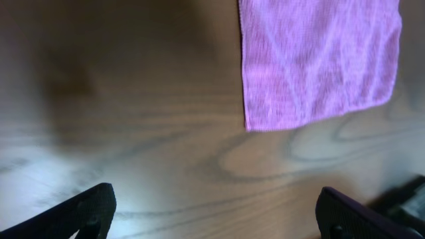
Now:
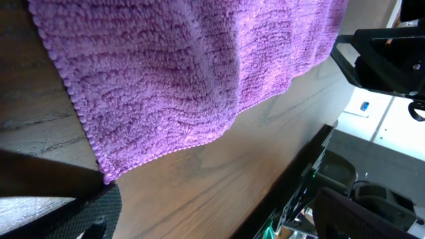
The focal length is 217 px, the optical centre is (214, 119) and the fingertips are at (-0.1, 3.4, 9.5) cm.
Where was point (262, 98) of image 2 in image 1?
[327, 116]
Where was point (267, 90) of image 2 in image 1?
[330, 111]
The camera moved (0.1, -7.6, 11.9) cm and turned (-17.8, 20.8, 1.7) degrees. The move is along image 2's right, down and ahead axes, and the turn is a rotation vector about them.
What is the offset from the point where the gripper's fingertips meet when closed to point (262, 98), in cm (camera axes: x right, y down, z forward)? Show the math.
Same point in image 1: (327, 116)
Lens distortion: small
Corrected for the turn = (327, 116) rotated by (17.8, -20.8, -1.7) degrees = (241, 47)
Parallax in y = 47 - 98 = -51 px
Pixels from centre = 47 - 119 = -72 px
Depth = (focal length × move down - pixels from centre × move ahead) / parallax = (217 × (-7.6) - (-72) × 11.9) / (-51) = (-1649.2 - (-856.8)) / (-51) = -792.4 / (-51) = 15.5 cm
Right of the camera = (x - centre x) × depth / focal length = (262 - 214) × 15.5 / 217 = 3.4 cm
Down from the camera = (y - centre y) × depth / focal length = (98 - 119) × 15.5 / 217 = -1.5 cm
From the fingertips = (right, down, depth) - fingertips = (3.4, -1.5, 15.5) - (-0.1, 3.4, 9.5) = (3.5, -4.9, 6.0) cm
Is that point where the fingertips would close? no
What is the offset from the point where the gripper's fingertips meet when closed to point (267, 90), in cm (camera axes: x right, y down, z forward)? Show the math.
Same point in image 1: (330, 111)
Lens distortion: small
Corrected for the turn = (330, 111) rotated by (17.8, -20.8, -1.7) degrees = (244, 43)
Parallax in y = 43 - 90 = -47 px
Pixels from centre = 43 - 119 = -76 px
Depth = (focal length × move down - pixels from centre × move ahead) / parallax = (217 × (-7.6) - (-76) × 11.9) / (-47) = (-1649.2 - (-904.4)) / (-47) = -744.8 / (-47) = 15.8 cm
Right of the camera = (x - centre x) × depth / focal length = (267 - 214) × 15.8 / 217 = 3.9 cm
Down from the camera = (y - centre y) × depth / focal length = (90 - 119) × 15.8 / 217 = -2.1 cm
From the fingertips = (right, down, depth) - fingertips = (3.9, -2.1, 15.8) - (-0.1, 3.4, 9.5) = (4.0, -5.5, 6.3) cm
Is that point where the fingertips would close? no
